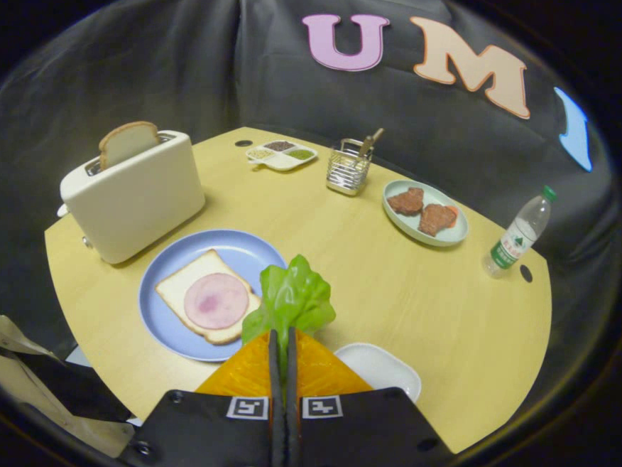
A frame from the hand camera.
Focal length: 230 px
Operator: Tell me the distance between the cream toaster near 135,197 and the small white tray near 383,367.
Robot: Around 42.2 centimeters.
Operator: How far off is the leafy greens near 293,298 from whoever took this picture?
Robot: Around 15.6 centimeters.
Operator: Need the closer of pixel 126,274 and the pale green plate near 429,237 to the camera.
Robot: Pixel 126,274.
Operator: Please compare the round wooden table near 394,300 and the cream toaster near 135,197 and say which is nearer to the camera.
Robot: The cream toaster.
